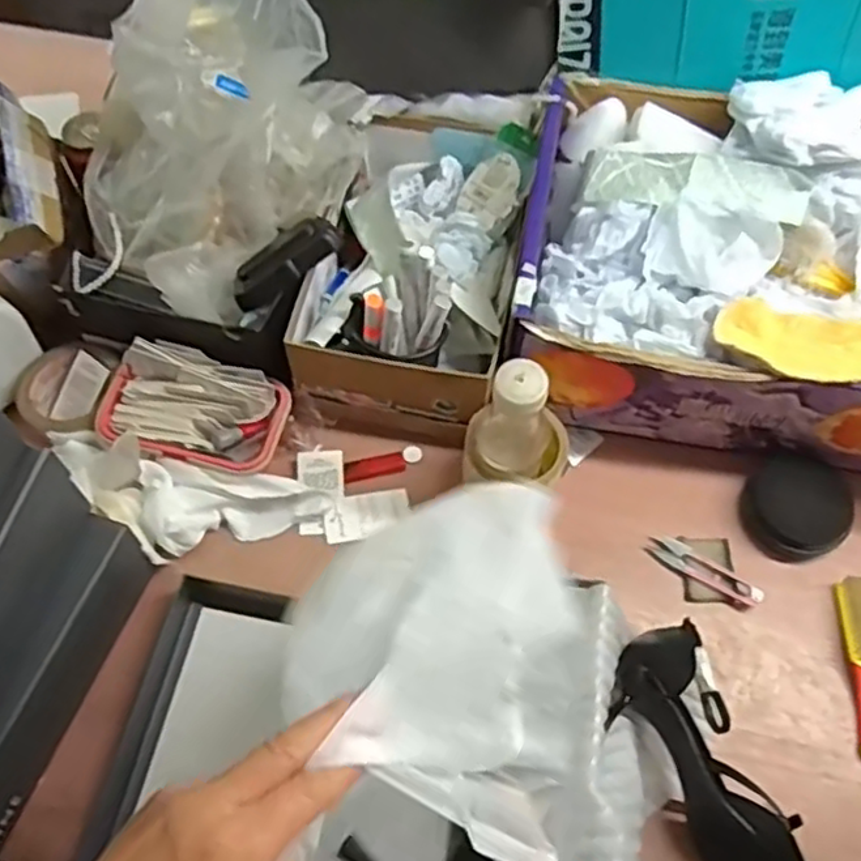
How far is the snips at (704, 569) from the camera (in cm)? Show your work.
Opposite edges: (648, 541), (758, 605)
True size ≈ 11.4 cm
Apparent size = √((758 - 648)² + (605 - 541)²) = 127 px
Focal length ≈ 800 px
Distance from the camera = focal length × true size / apparent size = 800 × 11.4 / 127 = 71.8 cm
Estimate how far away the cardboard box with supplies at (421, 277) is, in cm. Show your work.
Opposite edges: (440, 128), (373, 427)
True size ≈ 29.3 cm
Apparent size = √((440 - 373)² + (427 - 128)²) = 306 px
Distance from the camera = focal length × true size / apparent size = 800 × 29.3 / 306 = 76.6 cm
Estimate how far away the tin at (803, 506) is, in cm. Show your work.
Opposite edges: (738, 506), (854, 506)
True size ≈ 10.5 cm
Apparent size = 854 - 738 = 116 px
Distance from the camera = focal length × true size / apparent size = 800 × 10.5 / 116 = 72.4 cm
